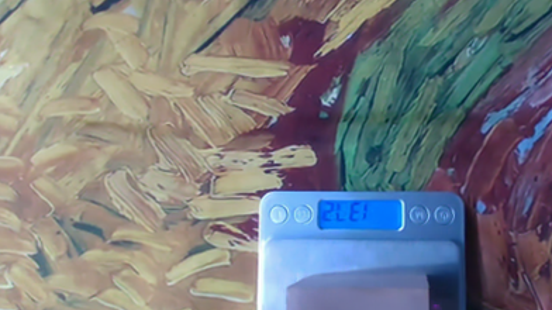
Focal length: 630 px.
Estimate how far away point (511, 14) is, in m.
0.332
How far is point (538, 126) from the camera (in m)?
0.325
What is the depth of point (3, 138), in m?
0.349
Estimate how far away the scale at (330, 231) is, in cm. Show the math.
Real size ≈ 10.1 cm
Opposite edges: (259, 266), (463, 266)
Size in pixels = 463 − 259 = 204 px
Depth = focal length × real size / size in pixels = 630 × 10.1 / 204 = 31.2 cm
